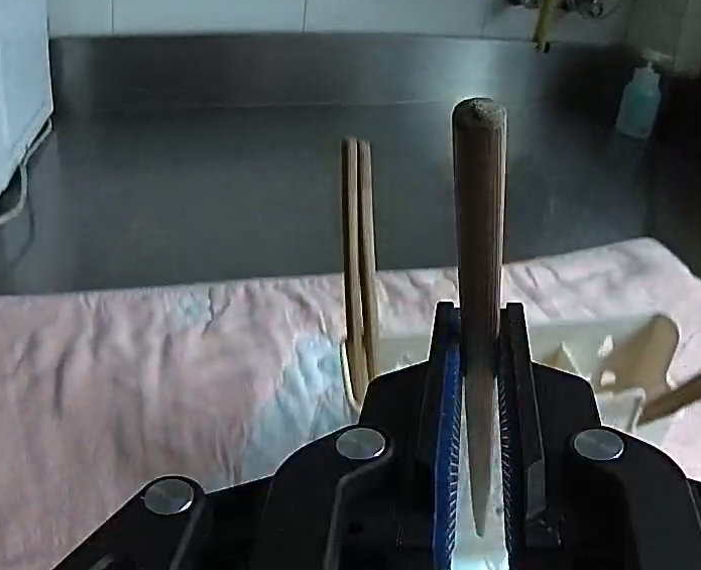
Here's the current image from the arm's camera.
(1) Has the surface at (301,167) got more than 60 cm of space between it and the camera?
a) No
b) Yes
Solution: b) Yes
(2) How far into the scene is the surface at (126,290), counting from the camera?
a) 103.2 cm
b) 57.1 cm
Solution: b) 57.1 cm
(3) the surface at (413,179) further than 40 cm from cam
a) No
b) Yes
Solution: b) Yes
